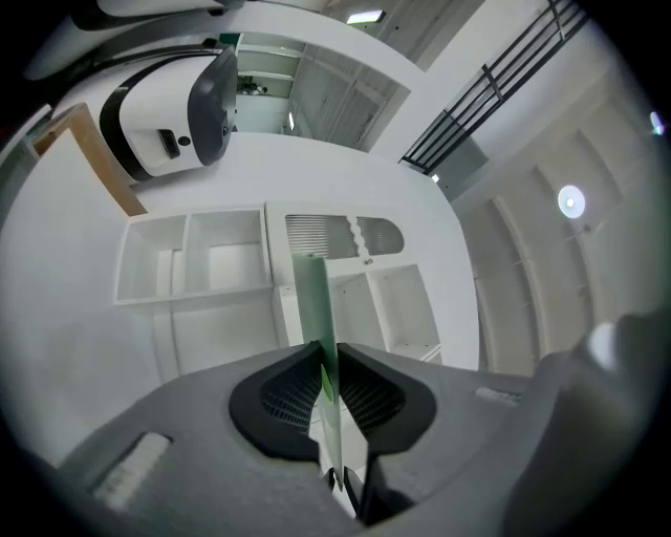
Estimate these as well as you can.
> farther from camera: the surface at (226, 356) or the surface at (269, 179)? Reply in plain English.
In terms of distance to the camera, between the surface at (226, 356) and the surface at (269, 179) the larger belongs to the surface at (269, 179).
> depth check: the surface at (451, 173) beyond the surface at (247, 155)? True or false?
true
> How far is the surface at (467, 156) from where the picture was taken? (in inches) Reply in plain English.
The surface at (467, 156) appears at a camera distance of 90.2 inches.
